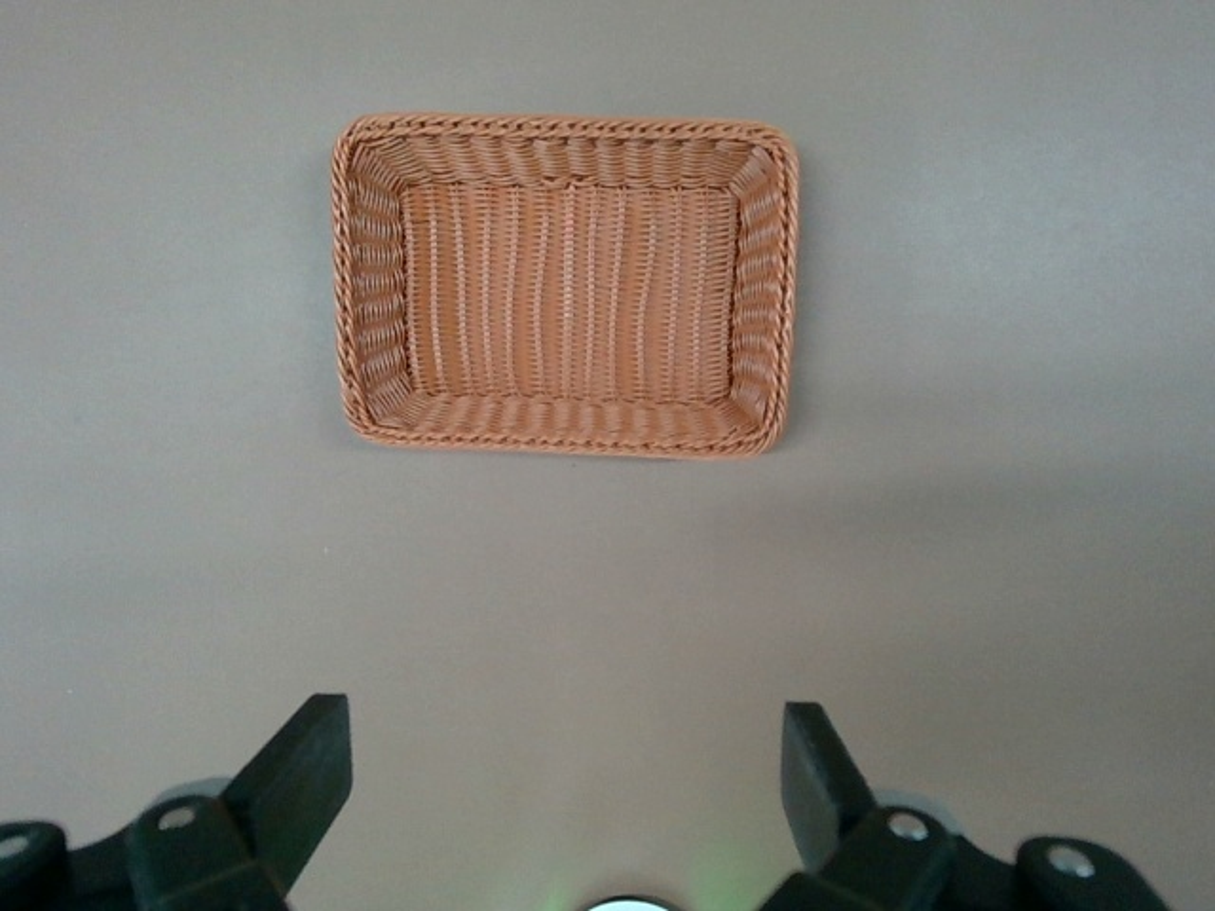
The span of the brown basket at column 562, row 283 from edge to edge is 13.5 inches.
